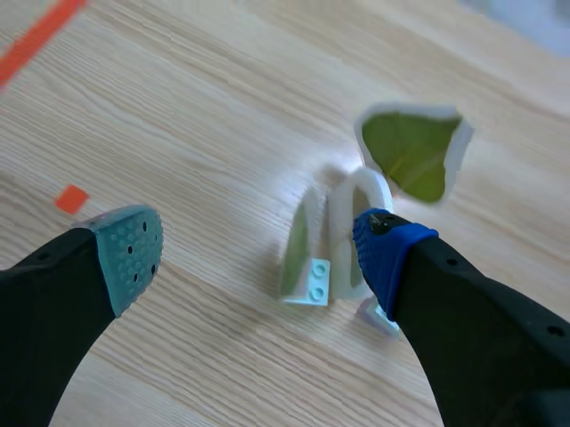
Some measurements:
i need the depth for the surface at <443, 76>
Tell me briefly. I'd estimate 35.9 centimeters.
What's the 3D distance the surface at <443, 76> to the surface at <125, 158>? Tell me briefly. Roughly 32.0 centimeters.
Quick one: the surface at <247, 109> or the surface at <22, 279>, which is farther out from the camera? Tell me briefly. Probably the surface at <247, 109>.
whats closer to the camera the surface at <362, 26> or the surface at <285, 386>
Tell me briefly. The surface at <285, 386> is in front.
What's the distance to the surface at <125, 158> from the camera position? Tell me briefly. The depth is 28.9 centimeters.
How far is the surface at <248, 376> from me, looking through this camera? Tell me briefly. The surface at <248, 376> sits about 25.7 centimeters away.
